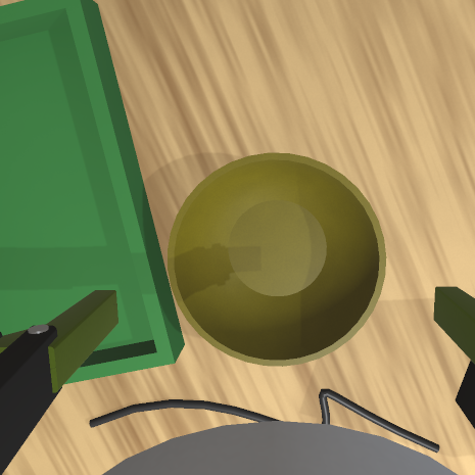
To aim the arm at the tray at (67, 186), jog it 10.5 cm to the left and 3.3 cm up.
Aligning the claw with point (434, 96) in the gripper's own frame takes 7.7 cm to the right and 7.6 cm up.
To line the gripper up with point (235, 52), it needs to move 1.9 cm to the left.
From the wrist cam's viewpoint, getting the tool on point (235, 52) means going up.
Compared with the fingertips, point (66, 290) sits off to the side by 10.9 cm to the left.
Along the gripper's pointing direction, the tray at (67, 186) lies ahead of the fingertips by 8.1 cm.
